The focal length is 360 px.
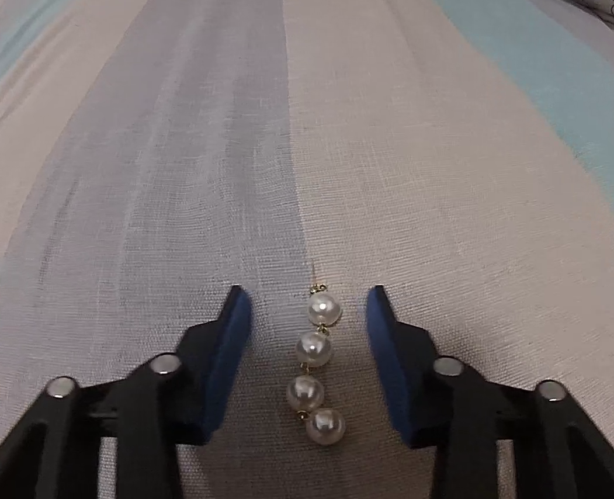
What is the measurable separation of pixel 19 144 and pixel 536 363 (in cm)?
29.8

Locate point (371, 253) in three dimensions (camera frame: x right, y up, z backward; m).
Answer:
(0.023, -0.002, -0.130)

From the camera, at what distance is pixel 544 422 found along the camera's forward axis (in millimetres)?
57

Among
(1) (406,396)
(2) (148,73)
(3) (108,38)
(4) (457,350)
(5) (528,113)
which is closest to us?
(1) (406,396)

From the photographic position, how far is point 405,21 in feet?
0.760

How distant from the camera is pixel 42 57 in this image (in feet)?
0.776

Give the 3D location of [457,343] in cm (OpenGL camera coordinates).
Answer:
(5.0, -3.3, -11.1)

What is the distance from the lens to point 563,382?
9.9 centimetres

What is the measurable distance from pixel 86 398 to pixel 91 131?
6.45 inches

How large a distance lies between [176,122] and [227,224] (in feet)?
0.250

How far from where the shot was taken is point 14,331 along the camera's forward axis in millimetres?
113

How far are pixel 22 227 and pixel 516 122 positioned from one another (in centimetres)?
26.9

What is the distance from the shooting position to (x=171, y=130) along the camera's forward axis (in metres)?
0.169

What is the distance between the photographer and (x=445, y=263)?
12.7 centimetres

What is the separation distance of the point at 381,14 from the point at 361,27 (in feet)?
0.110

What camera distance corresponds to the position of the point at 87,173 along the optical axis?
156 millimetres

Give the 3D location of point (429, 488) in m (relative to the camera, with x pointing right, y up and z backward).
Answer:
(0.037, -0.075, -0.089)

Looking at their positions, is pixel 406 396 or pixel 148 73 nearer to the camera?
pixel 406 396

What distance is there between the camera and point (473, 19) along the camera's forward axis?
9.51 inches

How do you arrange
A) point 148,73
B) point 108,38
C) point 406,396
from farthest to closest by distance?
1. point 108,38
2. point 148,73
3. point 406,396

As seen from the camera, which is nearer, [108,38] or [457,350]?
[457,350]

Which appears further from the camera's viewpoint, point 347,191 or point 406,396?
point 347,191

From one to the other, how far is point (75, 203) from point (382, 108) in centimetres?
16.2
